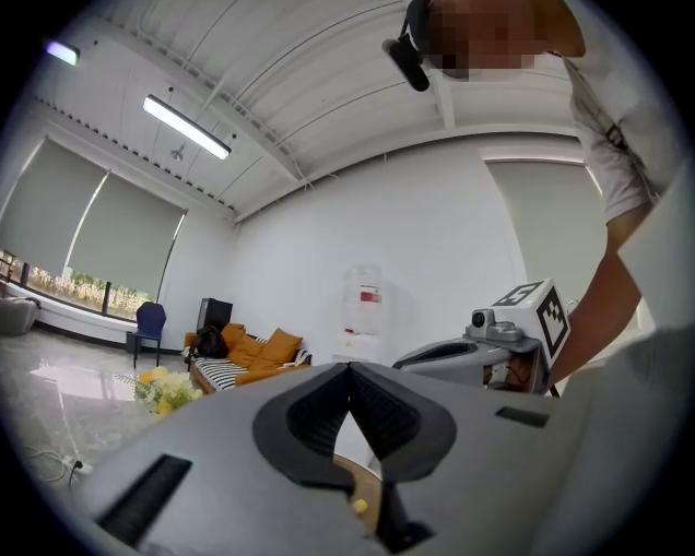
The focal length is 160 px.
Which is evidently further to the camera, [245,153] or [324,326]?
[245,153]

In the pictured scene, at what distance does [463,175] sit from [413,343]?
5.021 feet

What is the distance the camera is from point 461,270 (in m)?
1.027

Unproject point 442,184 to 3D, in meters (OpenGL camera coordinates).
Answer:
(0.863, 0.860, -1.269)

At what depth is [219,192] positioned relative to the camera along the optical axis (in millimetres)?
2490

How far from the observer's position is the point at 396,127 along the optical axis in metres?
1.410

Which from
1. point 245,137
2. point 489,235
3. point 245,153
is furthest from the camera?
point 245,153

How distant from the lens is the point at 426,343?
1005mm

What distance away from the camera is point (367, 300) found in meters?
1.023

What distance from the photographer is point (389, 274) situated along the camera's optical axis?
4.210ft

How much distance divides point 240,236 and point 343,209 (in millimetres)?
2483

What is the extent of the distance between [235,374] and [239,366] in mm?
233

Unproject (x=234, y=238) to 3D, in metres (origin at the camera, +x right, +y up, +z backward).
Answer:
(-2.465, 0.859, -3.142)

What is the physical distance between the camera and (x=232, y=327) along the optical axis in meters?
2.012

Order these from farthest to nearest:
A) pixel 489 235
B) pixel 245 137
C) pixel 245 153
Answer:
pixel 245 153 > pixel 245 137 > pixel 489 235

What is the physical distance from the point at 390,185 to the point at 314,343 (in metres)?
1.732

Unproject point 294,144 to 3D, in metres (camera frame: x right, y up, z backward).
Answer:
(-0.675, 1.703, -1.713)

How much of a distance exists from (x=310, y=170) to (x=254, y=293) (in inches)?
74.58

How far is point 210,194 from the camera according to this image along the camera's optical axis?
252.9 centimetres

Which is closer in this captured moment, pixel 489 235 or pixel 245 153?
pixel 489 235

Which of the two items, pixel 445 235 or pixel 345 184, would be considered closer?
pixel 445 235

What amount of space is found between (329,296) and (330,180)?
1595 millimetres

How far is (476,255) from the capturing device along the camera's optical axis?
99.7 cm
